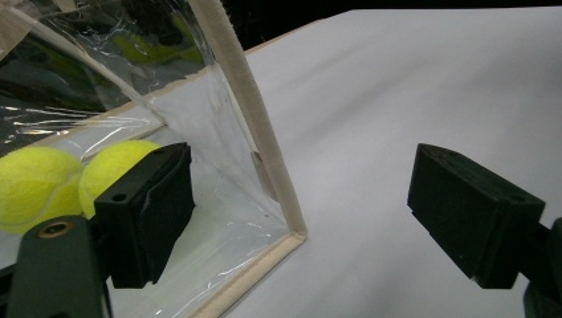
Ranking the balls located at column 33, row 184 and the surface at column 125, row 235 by distance from the camera, which comes out farther?

the balls located at column 33, row 184

Depth of the surface at column 228, row 155 from the viewer?

24.6cm

Let me know the depth of the surface at column 545, row 82.

27.6cm

Which is the closer of the two, the surface at column 154, row 224 or the surface at column 420, row 47?

the surface at column 154, row 224

distance from camera to the surface at column 516, row 297?

13.5cm

Depth to the surface at column 394, row 251, please.

16.5cm

